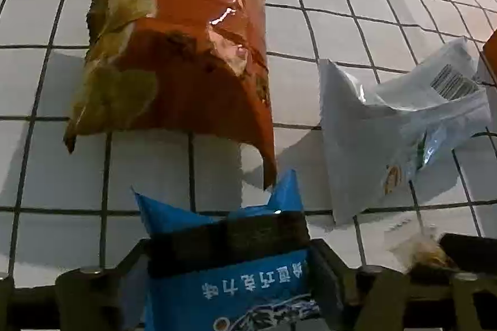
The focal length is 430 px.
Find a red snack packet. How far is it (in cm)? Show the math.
Location: (177, 54)
Endpoints: (88, 51), (267, 83)
Apparent size = √((267 − 88)² + (83 − 51)²) = 182 px
True size ≈ 7.1 cm
Depth = focal length × true size / apparent size = 430 × 7.1 / 182 = 16.8 cm
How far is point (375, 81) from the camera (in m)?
0.249
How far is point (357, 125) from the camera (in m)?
0.189
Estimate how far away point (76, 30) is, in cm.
22.4
